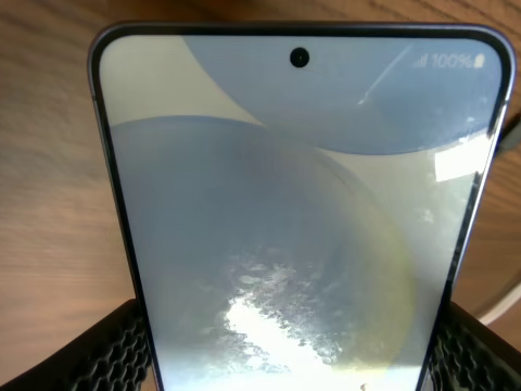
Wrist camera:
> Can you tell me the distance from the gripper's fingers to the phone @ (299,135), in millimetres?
It's 53 mm.
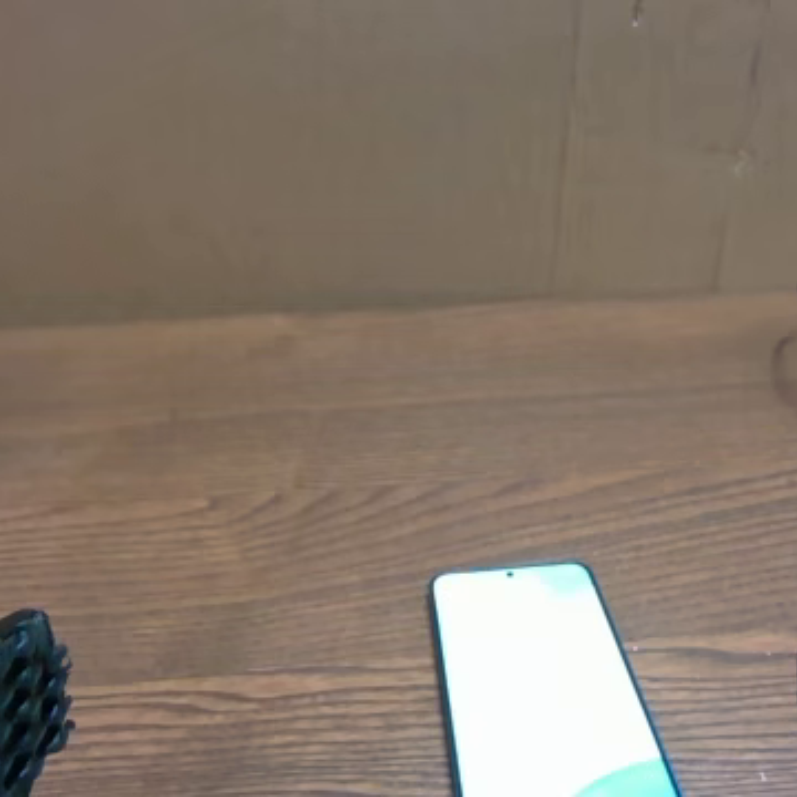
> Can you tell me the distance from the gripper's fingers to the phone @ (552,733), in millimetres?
It's 195 mm.
